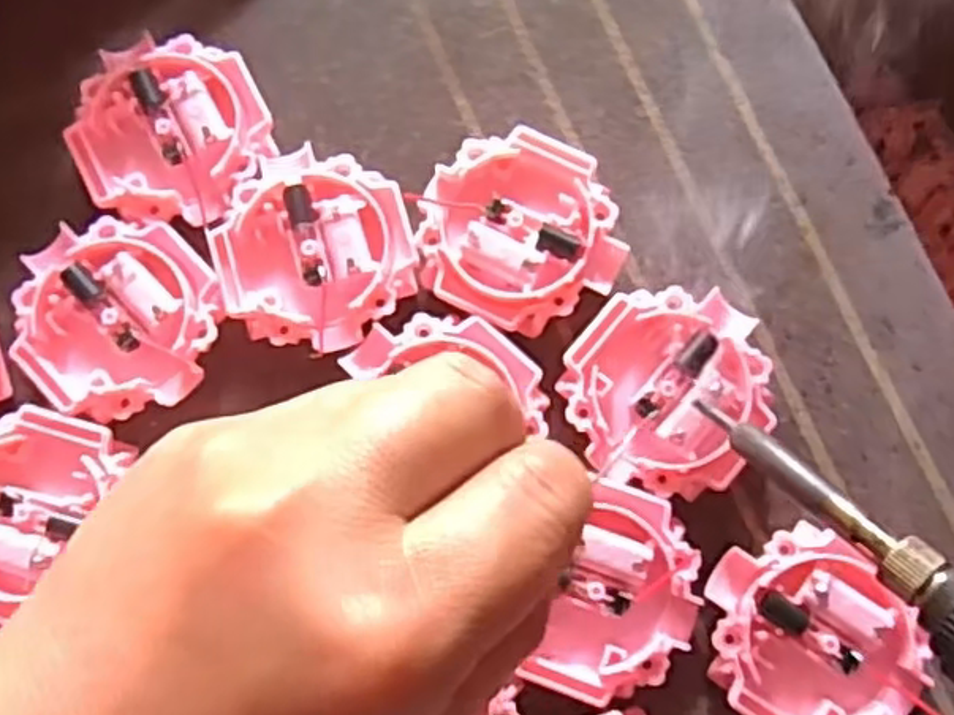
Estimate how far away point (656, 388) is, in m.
0.242
